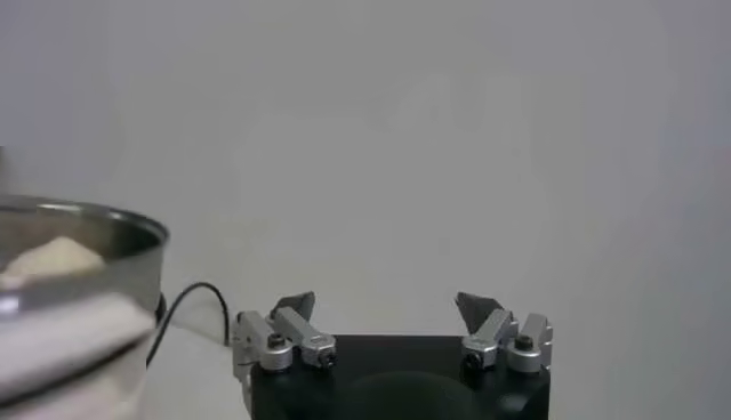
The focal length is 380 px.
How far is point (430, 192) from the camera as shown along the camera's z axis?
468 mm

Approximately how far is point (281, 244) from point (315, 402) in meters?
0.442

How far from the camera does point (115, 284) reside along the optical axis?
0.256 metres

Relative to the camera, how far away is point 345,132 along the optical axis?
1.634ft

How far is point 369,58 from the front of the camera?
18.87 inches

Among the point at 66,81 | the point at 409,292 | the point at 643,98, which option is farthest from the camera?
the point at 66,81

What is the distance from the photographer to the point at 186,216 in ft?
1.983

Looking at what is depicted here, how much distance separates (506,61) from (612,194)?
0.616ft

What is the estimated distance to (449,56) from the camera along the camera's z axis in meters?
0.443

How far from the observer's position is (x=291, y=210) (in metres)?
0.535

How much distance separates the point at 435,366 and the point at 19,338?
0.230 meters

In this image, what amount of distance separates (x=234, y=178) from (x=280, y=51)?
196 millimetres

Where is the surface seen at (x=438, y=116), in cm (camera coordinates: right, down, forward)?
(8.3, -11.5, 45.5)

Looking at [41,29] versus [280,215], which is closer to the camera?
[280,215]

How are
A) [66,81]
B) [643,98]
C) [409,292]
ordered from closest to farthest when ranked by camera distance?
[643,98]
[409,292]
[66,81]

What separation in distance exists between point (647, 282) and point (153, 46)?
0.770 metres

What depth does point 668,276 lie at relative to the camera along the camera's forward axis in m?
0.392

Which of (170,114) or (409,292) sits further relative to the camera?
(170,114)

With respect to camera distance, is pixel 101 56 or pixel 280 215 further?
pixel 101 56

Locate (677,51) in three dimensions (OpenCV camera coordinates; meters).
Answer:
(0.305, -0.158, 0.367)

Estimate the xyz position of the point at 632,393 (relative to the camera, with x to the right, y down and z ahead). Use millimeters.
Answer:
(295, 204, 417)

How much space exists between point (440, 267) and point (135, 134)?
1.828 feet

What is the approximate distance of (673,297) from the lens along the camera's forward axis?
1.288 feet
